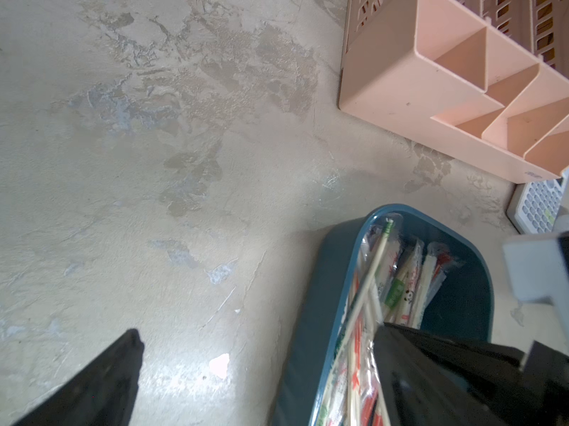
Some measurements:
Q: closer to camera: the surface at (278,296) or the surface at (519,133)?
A: The surface at (278,296) is the nearer one.
Q: Determine whether the surface at (415,120) is positioned farther from the camera than the surface at (103,371). Answer yes or no.
A: Yes.
Q: Give me the range from the camera to the surface at (468,209). Roughly is fine.
A: I'd estimate 34 centimetres.
